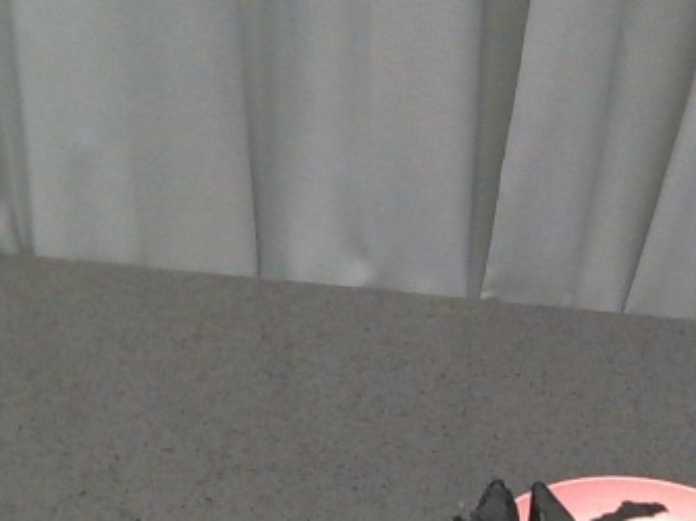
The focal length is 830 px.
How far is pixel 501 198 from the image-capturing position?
0.673m

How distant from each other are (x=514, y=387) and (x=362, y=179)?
21.7 cm

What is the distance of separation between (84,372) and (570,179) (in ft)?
1.318

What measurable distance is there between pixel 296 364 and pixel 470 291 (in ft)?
0.611

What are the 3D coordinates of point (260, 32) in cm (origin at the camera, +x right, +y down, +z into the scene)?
(-6.5, -17.3, 67.0)

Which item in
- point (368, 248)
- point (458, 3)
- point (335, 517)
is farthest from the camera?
point (368, 248)

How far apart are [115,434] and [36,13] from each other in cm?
33.9

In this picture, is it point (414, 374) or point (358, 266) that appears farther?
point (358, 266)

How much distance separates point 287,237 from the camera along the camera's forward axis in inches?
29.33

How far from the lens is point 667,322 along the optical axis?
699 millimetres

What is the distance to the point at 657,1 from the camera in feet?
1.988

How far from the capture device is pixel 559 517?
8.8cm

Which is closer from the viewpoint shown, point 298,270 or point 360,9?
point 360,9

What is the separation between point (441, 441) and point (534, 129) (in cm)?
25.4

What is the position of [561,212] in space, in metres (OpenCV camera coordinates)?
(0.176, -0.039, 0.677)

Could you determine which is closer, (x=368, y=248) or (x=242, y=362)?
(x=242, y=362)

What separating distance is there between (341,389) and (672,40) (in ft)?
1.169

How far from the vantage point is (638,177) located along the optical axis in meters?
0.665

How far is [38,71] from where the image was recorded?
708 mm

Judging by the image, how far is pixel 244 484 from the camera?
51.2 cm

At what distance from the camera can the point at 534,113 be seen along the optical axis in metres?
0.637

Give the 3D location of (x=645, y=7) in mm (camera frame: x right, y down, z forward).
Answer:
(217, -184, 609)

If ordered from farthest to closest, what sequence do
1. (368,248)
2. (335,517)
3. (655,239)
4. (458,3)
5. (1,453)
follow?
1. (368,248)
2. (655,239)
3. (458,3)
4. (1,453)
5. (335,517)
